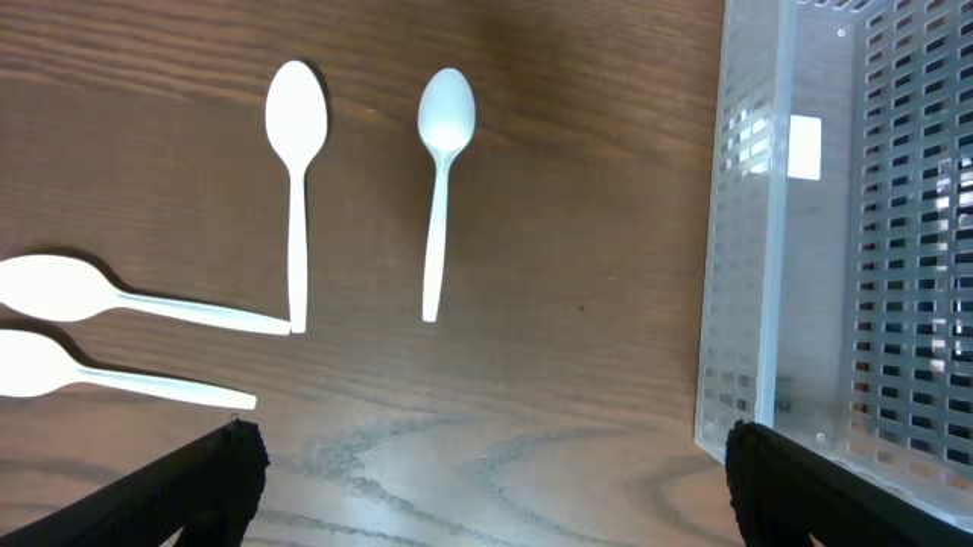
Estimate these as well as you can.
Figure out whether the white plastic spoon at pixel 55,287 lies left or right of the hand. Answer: left
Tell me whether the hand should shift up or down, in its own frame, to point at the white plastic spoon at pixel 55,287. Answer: down
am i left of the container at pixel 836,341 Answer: yes
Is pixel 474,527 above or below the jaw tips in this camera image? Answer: below
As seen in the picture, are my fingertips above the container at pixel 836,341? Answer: no
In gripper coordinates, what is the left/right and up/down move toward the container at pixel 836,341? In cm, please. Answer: right by 24.2 cm, then down by 12.0 cm
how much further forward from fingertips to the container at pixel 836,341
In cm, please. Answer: around 21.7 cm
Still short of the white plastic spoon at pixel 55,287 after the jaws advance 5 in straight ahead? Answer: yes
